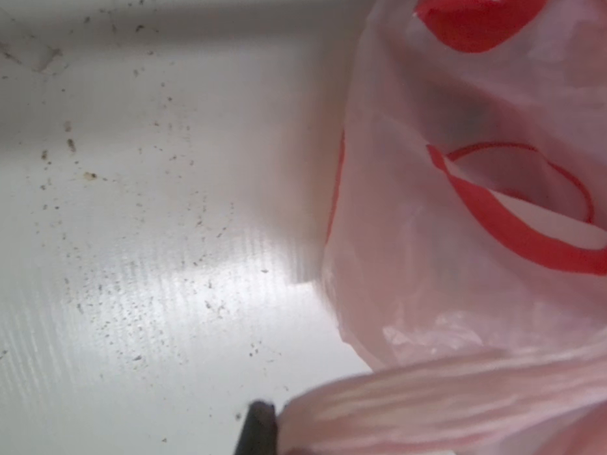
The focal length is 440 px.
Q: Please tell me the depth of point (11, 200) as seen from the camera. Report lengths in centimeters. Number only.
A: 16.4
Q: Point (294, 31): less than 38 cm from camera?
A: yes
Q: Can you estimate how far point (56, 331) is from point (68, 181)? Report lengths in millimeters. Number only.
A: 62
